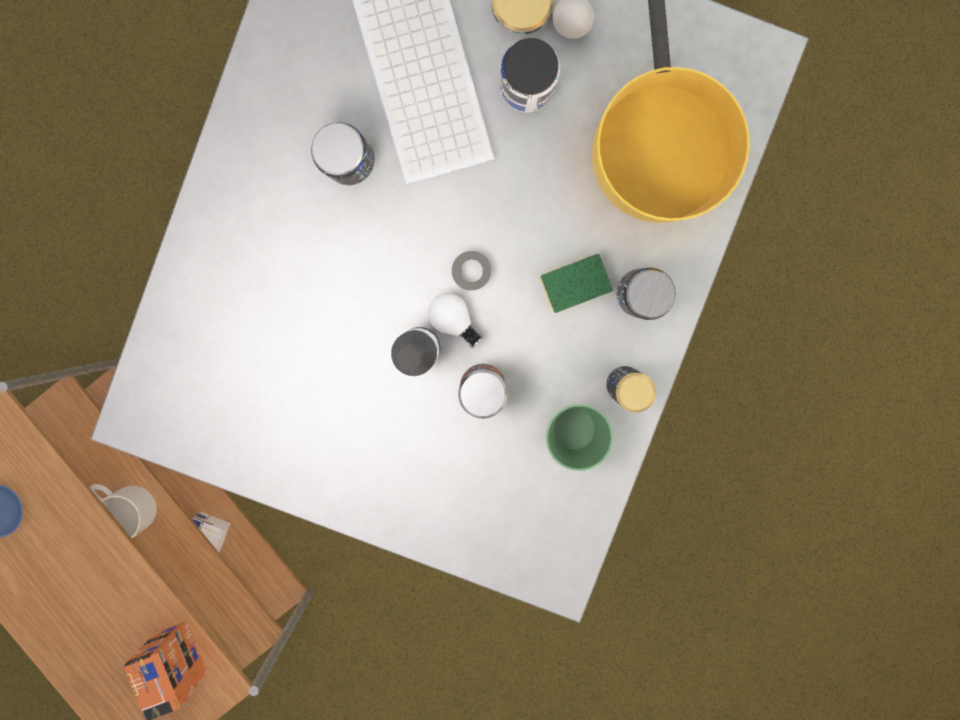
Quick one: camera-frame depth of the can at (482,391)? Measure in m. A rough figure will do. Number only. 1.6
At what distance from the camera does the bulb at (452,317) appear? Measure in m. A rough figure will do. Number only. 1.6
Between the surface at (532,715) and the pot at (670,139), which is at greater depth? surface at (532,715)
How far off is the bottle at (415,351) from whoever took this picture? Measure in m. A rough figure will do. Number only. 1.4
